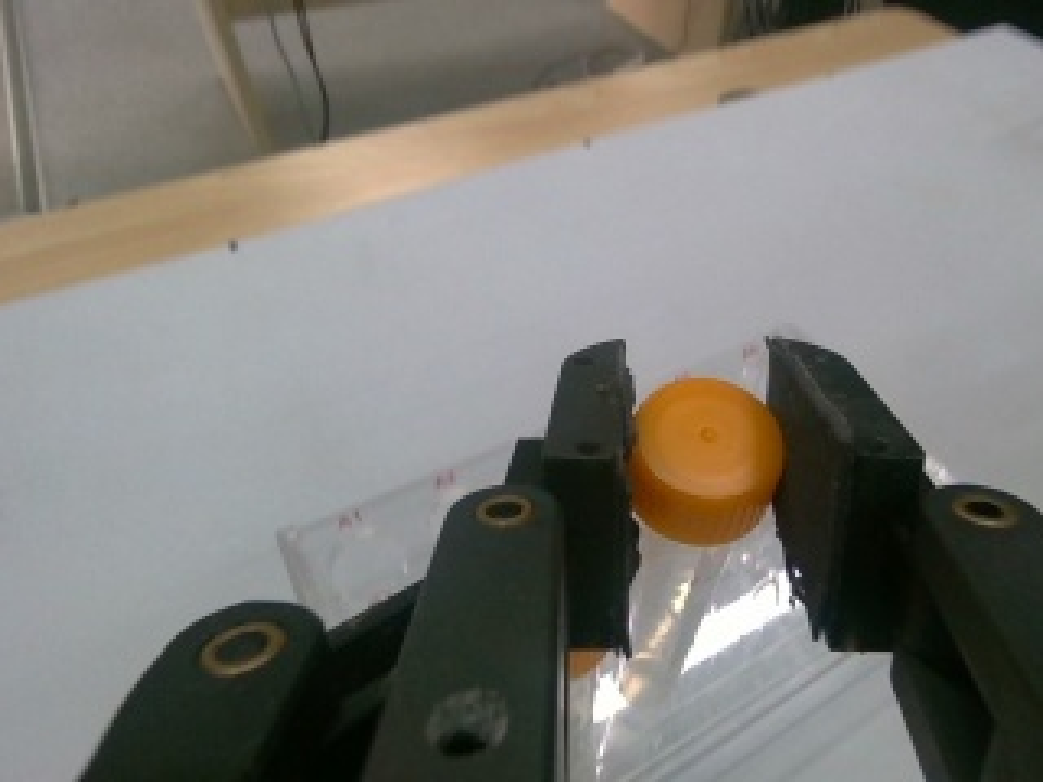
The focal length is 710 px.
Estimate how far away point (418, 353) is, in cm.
30.1
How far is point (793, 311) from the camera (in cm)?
33.4
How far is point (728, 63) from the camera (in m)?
0.55
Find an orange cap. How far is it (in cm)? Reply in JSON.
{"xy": [708, 444], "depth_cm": 9.2}
